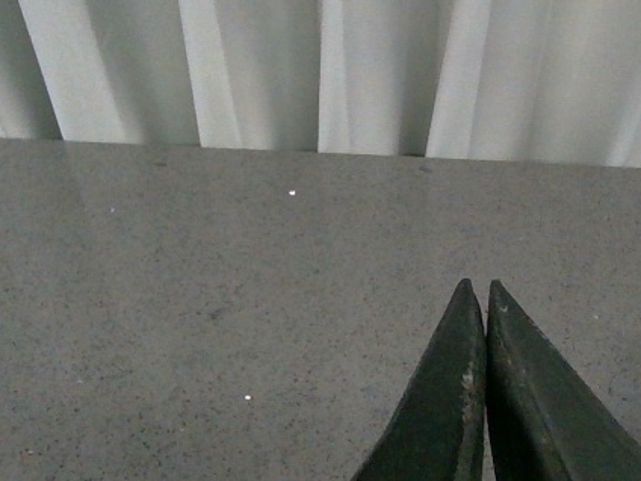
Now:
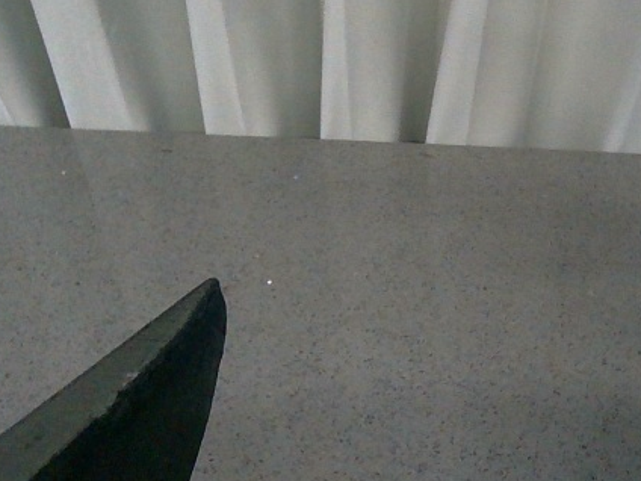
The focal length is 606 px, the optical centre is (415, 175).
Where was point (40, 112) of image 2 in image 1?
[31, 124]
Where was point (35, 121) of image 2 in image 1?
[26, 133]
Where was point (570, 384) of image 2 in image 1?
hidden
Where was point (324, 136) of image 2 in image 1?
[322, 150]
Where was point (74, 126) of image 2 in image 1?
[67, 138]
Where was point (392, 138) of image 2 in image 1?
[391, 151]
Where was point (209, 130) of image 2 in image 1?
[204, 143]
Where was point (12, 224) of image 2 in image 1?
[0, 242]
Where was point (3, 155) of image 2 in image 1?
out of view
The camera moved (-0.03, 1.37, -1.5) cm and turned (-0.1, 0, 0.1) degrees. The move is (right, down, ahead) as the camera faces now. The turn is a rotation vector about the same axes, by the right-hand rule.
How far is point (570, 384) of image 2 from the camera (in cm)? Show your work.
In image 1: hidden, so can't triangulate
Depth by eye ≈ 40.6 cm
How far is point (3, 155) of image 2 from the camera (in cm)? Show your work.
In image 1: out of view, so can't triangulate
Depth by eye ≈ 63.1 cm
